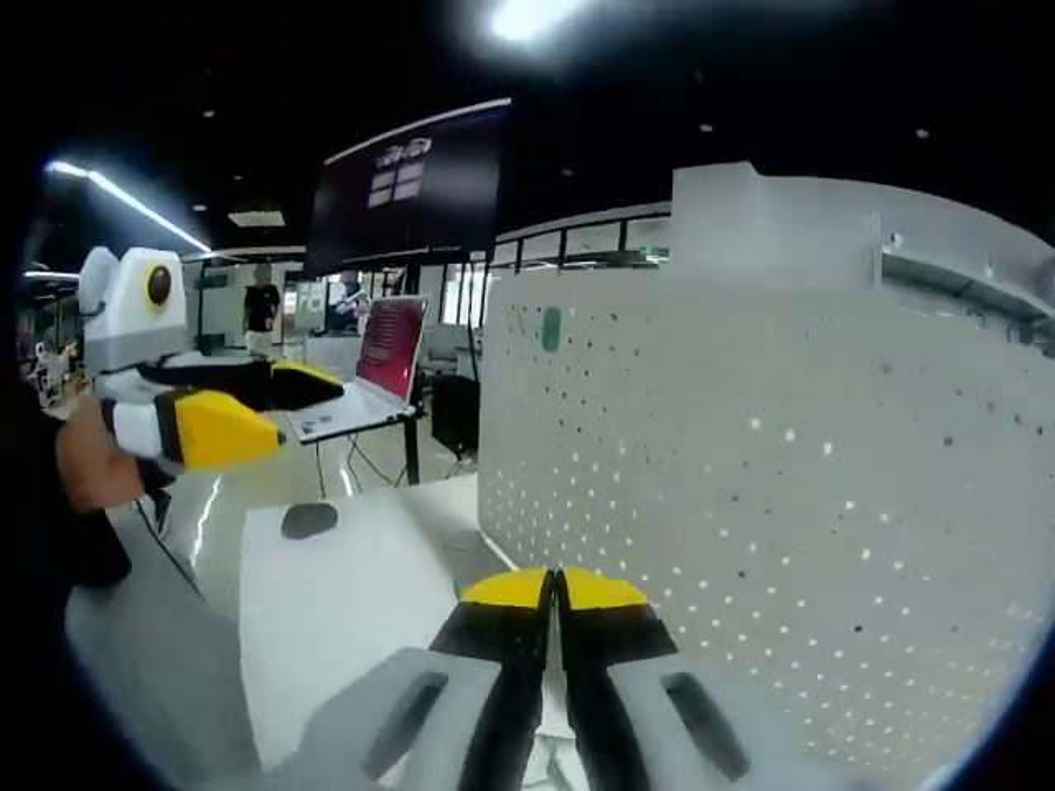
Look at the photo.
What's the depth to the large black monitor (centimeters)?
About 56.3 cm.
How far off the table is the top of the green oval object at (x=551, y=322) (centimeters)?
About 33.1 cm.
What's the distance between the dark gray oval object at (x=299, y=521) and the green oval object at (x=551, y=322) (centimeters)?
About 46.8 cm.
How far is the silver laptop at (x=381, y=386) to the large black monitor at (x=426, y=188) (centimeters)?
About 46.5 cm.
